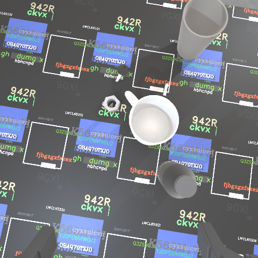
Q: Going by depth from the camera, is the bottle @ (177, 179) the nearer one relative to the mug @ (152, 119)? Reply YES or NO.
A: YES
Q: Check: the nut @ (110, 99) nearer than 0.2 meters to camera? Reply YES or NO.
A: NO
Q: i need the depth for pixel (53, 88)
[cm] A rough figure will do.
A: 45 centimeters
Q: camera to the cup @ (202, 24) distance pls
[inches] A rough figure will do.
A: 16 inches
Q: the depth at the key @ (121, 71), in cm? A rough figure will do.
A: 45 centimeters
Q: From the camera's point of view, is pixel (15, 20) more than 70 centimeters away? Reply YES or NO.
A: NO
